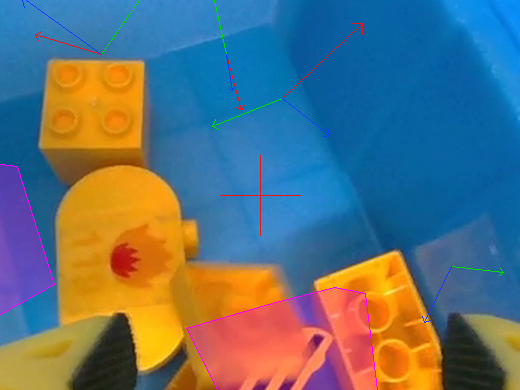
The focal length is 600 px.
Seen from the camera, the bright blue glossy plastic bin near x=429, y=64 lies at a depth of 158 millimetres.
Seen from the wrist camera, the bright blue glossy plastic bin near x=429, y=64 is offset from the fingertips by 38 millimetres right.
